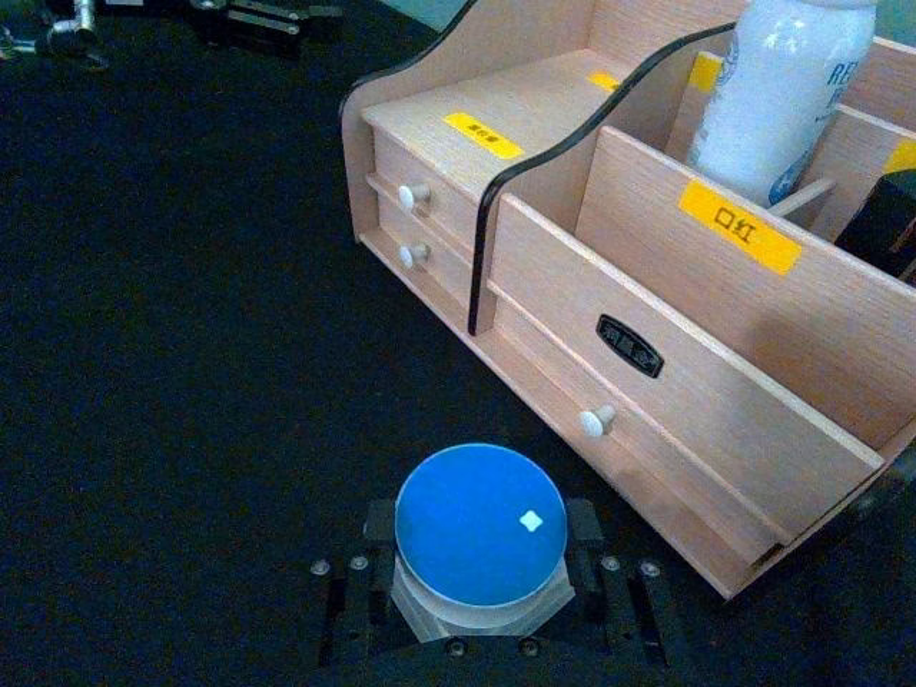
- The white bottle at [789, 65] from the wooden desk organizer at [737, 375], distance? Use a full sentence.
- The straight-line distance between the white bottle at [789, 65] and the wooden desk organizer at [737, 375] is 0.110 m.
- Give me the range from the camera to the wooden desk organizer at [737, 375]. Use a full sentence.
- Along the camera's viewing axis, the wooden desk organizer at [737, 375] is 0.175 m out.
